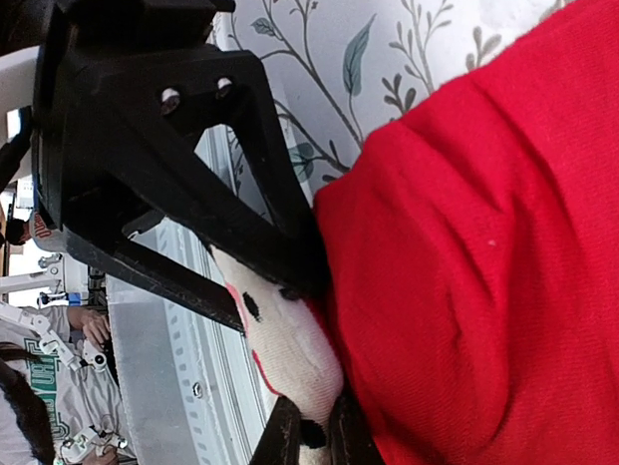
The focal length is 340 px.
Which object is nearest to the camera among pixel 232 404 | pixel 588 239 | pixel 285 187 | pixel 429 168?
pixel 588 239

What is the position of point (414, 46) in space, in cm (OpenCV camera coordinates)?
(2.9, -5.2, 8.2)

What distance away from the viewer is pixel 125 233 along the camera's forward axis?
0.365 feet

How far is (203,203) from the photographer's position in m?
0.076

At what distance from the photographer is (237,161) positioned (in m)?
0.156

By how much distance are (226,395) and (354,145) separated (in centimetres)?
13.9

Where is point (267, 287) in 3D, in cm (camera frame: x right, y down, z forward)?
(-1.1, 1.5, 9.2)

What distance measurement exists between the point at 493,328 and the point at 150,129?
3.23 inches

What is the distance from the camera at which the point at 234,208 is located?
81 millimetres

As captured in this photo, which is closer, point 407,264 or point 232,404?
point 407,264

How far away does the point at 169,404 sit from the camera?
0.788ft

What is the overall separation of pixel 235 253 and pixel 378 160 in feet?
0.137

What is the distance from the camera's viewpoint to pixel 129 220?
111mm

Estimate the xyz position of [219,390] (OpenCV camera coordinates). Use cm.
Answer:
(-4.8, 8.5, 16.5)

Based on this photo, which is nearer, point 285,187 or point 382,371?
point 382,371

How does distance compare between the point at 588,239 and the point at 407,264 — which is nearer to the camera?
the point at 588,239

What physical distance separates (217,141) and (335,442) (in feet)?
0.509

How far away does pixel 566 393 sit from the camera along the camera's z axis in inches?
1.83

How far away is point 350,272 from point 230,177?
0.098m

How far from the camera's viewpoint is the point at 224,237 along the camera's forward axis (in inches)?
3.20

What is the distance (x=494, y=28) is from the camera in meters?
0.064

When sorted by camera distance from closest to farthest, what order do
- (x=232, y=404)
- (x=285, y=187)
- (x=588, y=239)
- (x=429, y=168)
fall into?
(x=588, y=239), (x=429, y=168), (x=285, y=187), (x=232, y=404)

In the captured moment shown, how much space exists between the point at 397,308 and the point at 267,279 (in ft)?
0.120
